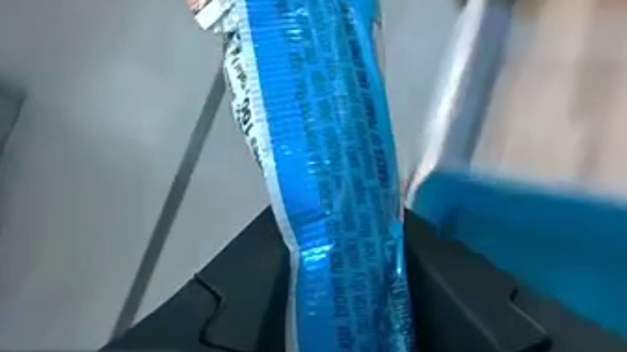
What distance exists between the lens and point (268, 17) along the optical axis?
3.51 inches

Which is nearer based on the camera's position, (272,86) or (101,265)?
(272,86)

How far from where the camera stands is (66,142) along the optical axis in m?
2.419

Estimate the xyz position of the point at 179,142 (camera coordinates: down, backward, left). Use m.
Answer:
(-0.114, -2.010, 0.452)

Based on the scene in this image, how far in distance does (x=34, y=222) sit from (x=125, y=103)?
0.596 metres

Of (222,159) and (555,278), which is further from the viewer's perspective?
(222,159)

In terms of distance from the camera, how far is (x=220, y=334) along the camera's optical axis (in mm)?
63

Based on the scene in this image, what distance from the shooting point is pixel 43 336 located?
2064 millimetres

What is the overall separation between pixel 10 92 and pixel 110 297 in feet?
4.366

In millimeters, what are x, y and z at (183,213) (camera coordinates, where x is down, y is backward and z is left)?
(114, -1882, 408)

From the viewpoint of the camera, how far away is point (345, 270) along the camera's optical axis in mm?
85

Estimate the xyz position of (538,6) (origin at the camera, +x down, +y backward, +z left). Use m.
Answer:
(-0.149, -0.526, -0.198)

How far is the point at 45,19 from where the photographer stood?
9.551ft

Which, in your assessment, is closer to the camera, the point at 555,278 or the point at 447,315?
the point at 447,315

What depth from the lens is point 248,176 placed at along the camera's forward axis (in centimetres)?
178.0

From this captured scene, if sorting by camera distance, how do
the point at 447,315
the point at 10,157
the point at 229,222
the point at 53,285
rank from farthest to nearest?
the point at 10,157
the point at 53,285
the point at 229,222
the point at 447,315

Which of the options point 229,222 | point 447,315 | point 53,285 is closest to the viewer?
point 447,315

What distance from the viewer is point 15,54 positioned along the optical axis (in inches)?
115.84

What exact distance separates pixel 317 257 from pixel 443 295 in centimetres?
1.8

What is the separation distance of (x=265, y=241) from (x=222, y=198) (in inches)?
68.62

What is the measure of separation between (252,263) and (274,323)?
0.010 meters

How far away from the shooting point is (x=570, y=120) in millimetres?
479

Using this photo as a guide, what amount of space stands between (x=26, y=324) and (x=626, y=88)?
2.178m
